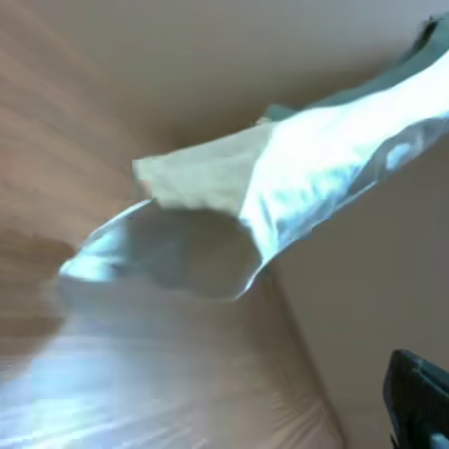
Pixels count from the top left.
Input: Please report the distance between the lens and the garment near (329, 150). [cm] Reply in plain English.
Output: Measured from the camera, the garment near (329, 150) is 22.1 centimetres away.
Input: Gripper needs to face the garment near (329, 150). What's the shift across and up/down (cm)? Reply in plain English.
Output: The horizontal and vertical correction to target the garment near (329, 150) is 7.4 centimetres right and 1.2 centimetres up.
